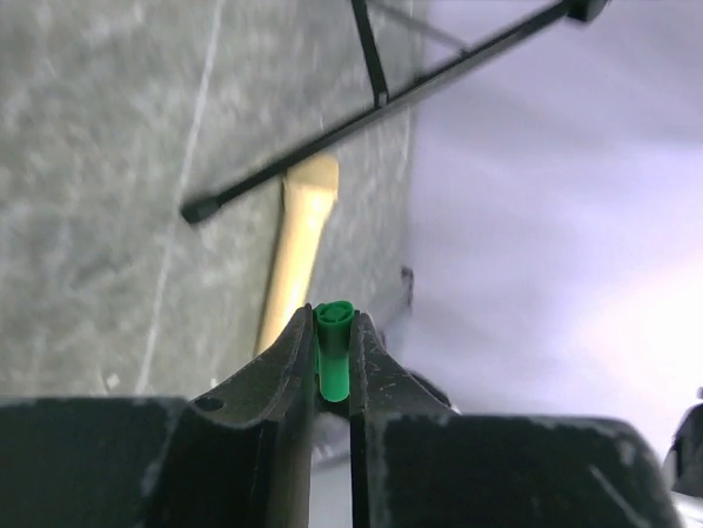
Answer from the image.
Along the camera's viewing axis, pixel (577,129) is 24 inches out.
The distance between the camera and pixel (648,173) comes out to 23 inches.
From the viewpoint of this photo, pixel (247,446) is 2 inches away.
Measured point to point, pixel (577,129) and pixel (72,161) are 23 inches apart.
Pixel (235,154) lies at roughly 14 inches from the camera.
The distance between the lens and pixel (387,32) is 21 inches.
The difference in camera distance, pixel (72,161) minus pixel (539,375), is -21 inches.
